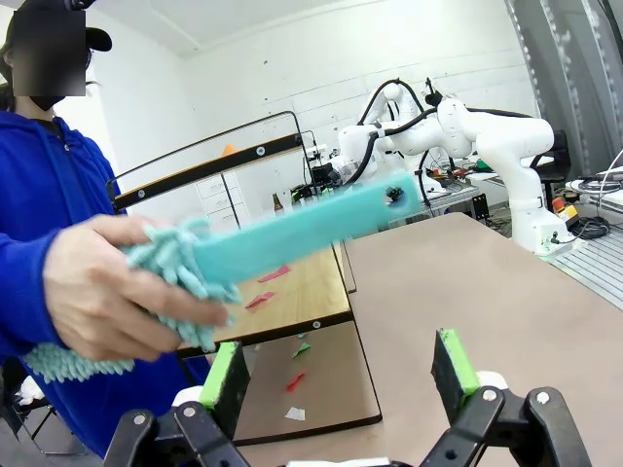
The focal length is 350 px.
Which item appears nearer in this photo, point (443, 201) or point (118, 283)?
point (118, 283)

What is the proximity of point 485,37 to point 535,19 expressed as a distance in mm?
693

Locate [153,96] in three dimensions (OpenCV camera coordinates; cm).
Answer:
(-128.5, -114.0, 246.0)

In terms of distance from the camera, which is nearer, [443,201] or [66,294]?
[66,294]

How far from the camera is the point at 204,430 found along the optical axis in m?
0.083

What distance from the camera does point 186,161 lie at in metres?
0.315

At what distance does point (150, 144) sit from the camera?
2302 millimetres

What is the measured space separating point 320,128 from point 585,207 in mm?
2737

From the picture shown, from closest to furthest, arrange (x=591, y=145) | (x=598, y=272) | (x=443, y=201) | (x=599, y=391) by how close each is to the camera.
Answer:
(x=599, y=391) < (x=598, y=272) < (x=443, y=201) < (x=591, y=145)

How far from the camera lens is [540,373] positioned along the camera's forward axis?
356 millimetres

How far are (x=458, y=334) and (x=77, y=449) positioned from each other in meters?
2.294

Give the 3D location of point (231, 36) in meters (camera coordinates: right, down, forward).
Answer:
(-0.859, -2.094, 3.160)

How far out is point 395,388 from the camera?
1.428 feet

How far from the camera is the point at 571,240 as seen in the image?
83.9 centimetres

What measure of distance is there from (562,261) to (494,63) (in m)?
3.435

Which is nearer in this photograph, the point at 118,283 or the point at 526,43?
the point at 118,283

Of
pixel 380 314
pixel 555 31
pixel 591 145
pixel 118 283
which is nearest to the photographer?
pixel 118 283

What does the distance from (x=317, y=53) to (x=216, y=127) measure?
1.287 meters

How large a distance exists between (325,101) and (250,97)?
0.761 metres

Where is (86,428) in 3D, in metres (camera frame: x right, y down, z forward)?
(-0.359, 0.297, 0.416)

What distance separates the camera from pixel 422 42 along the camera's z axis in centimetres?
321.7

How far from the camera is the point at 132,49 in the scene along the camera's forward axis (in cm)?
223.0

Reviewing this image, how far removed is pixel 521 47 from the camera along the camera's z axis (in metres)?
3.043
